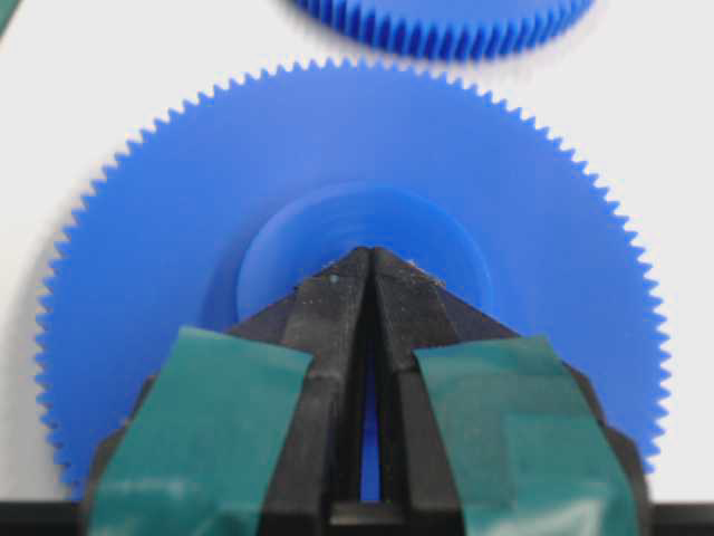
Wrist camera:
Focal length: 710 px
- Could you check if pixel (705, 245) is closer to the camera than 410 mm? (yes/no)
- yes
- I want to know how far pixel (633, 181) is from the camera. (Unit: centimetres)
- about 18.9 cm
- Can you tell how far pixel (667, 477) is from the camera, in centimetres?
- about 16.1 cm
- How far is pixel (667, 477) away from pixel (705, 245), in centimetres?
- about 6.2 cm
